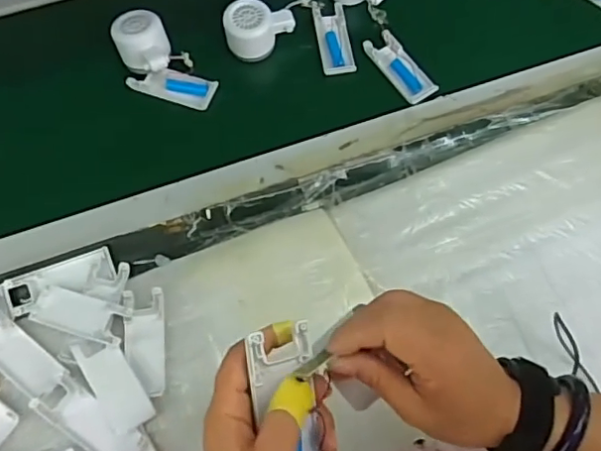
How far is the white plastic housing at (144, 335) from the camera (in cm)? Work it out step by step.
Edge pixels: (153, 287), (156, 397)
Real size: about 11.2 cm
Size in the image = sqrt((156 - 153)^2 + (397 - 287)^2) = 110 px
Focal length: about 550 px
Distance from the camera = focal length * real size / size in the image = 550 * 11.2 / 110 = 56.0 cm
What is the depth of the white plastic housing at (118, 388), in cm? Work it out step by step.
Edge pixels: (80, 344), (130, 430)
Real size: about 9.7 cm
Size in the image = sqrt((130 - 80)^2 + (430 - 344)^2) = 99 px
Distance from the camera = focal length * real size / size in the image = 550 * 9.7 / 99 = 53.9 cm
